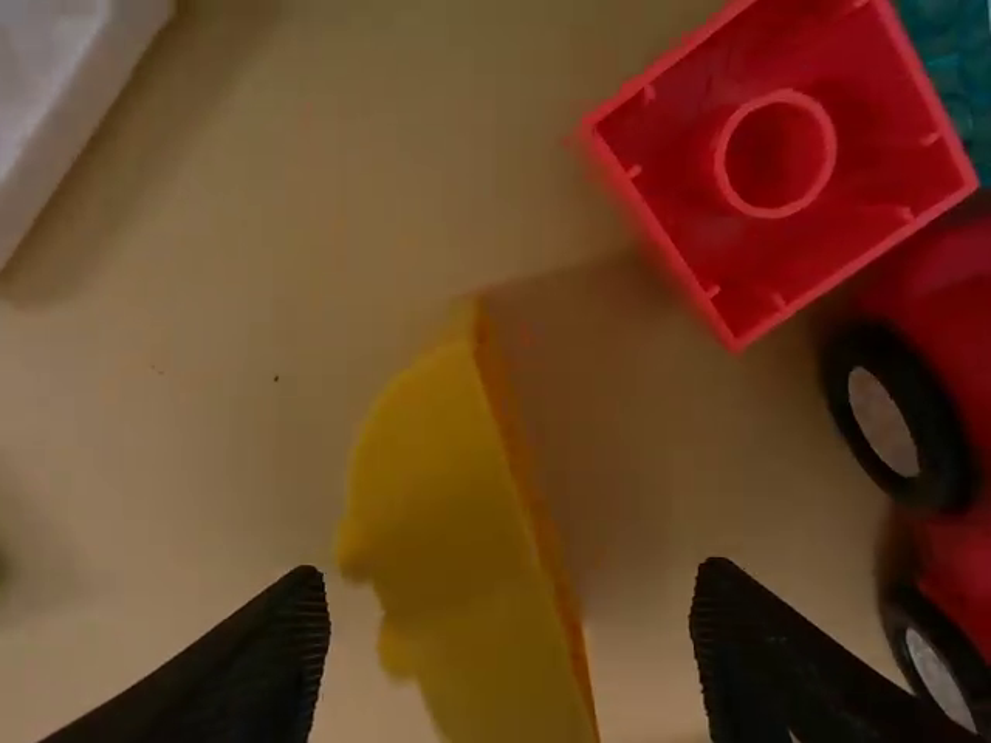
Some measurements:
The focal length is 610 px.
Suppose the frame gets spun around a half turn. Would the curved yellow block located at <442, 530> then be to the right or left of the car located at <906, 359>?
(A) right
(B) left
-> A
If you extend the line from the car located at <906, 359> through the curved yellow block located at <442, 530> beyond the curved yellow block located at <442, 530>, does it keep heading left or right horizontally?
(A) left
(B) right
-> A
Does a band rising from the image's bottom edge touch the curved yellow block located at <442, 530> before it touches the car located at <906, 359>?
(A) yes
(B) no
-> A
